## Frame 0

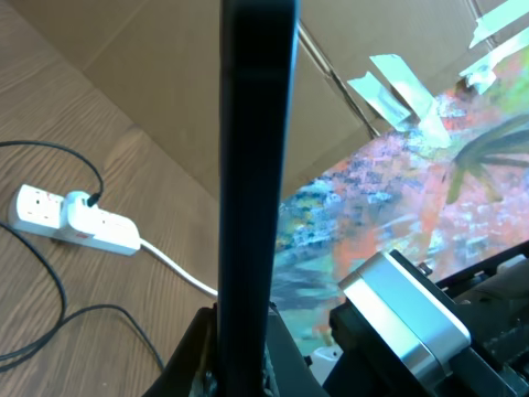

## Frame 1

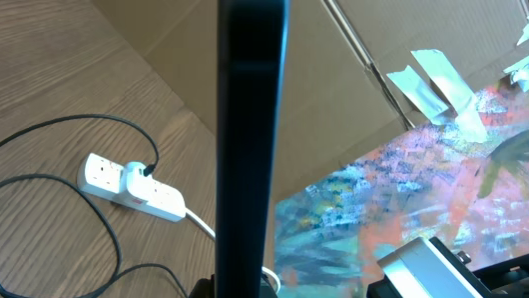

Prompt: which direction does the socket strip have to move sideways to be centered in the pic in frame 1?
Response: right

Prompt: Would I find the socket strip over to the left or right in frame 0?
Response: left

